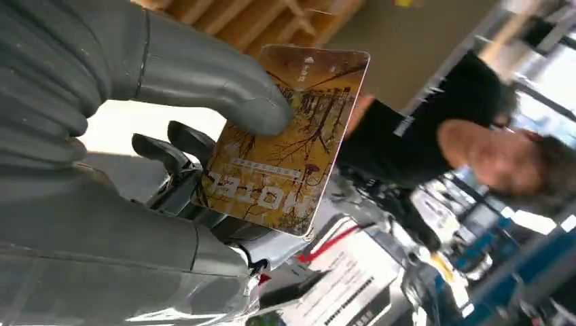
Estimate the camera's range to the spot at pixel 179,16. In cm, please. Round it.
Around 26 centimetres.
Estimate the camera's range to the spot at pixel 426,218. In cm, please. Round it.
Around 225 centimetres.
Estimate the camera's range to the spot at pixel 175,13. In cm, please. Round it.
Around 26 centimetres.
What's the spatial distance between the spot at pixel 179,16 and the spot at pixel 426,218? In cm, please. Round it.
Around 236 centimetres.
